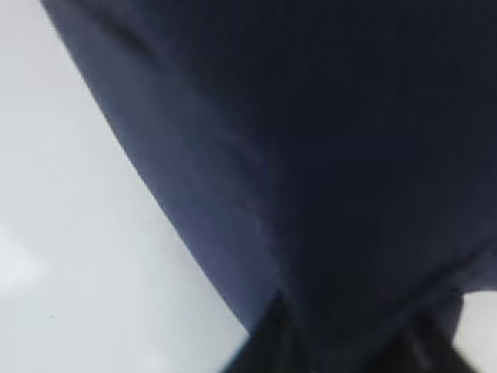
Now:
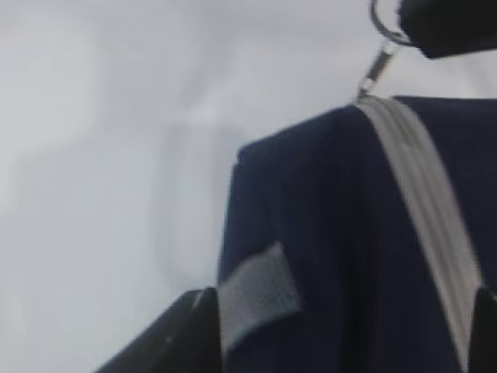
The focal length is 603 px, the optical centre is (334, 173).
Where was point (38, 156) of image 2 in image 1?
out of view
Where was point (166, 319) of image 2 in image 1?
on the gripper
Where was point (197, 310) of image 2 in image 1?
on the gripper
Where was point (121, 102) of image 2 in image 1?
out of view
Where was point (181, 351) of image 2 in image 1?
on the gripper
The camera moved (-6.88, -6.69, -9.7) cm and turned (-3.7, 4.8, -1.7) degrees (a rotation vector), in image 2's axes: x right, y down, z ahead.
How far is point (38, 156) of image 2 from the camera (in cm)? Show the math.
Same point in image 1: out of view, so can't triangulate
Depth ≈ 40.8 cm
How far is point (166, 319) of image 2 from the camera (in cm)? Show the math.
Same point in image 1: it moves with the camera, so can't triangulate
Depth ≈ 10.2 cm
